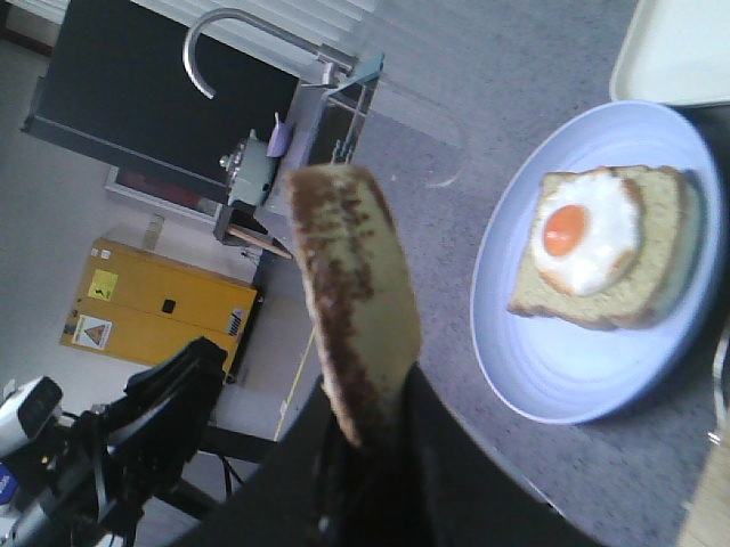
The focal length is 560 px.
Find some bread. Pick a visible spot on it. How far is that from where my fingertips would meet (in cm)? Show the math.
Where the fingertips would meet: pixel (375, 414), depth ~ 11.7 cm
Bread: pixel (361, 299), depth ~ 9.2 cm
Ahead = object depth - fingertip depth = 9.2 - 11.7 = -2.5 cm
Right of the fingertips ~ -0.3 cm
Down from the fingertips ~ -2.6 cm
Distance = sqrt(ahead**2 + right**2 + down**2) = sqrt((-2.5)**2 + (-0.3)**2 + (-2.6)**2) = 3.6 cm
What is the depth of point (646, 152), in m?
0.377
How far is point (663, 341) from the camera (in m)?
0.323
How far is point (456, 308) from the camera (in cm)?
56.3
